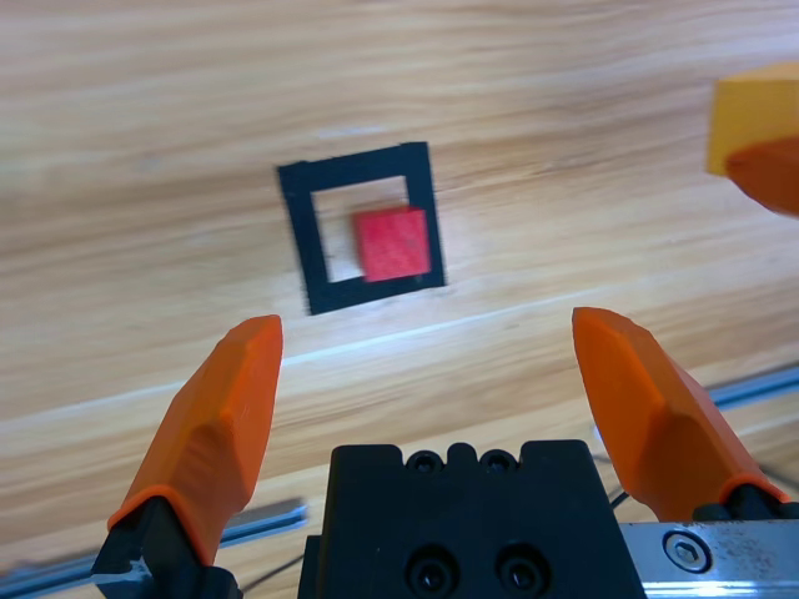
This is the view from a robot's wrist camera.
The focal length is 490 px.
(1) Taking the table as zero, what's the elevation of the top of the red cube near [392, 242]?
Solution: Around 3.2 centimeters.
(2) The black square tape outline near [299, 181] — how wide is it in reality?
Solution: Around 9.8 centimeters.
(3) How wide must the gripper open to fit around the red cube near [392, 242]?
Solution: Around 4.3 centimeters.
